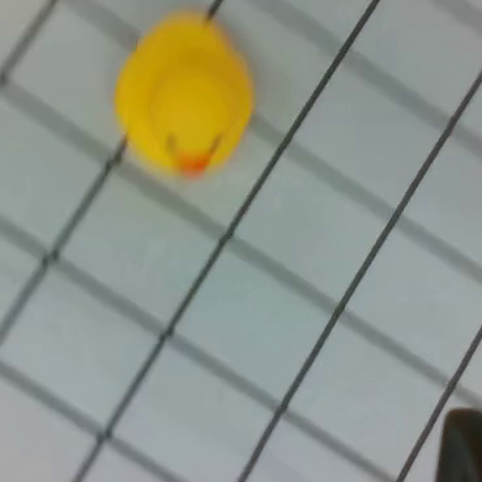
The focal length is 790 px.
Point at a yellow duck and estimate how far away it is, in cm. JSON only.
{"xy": [183, 89], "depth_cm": 25.5}
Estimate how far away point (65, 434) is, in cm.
27.9
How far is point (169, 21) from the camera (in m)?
0.280
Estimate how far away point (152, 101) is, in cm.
26.0
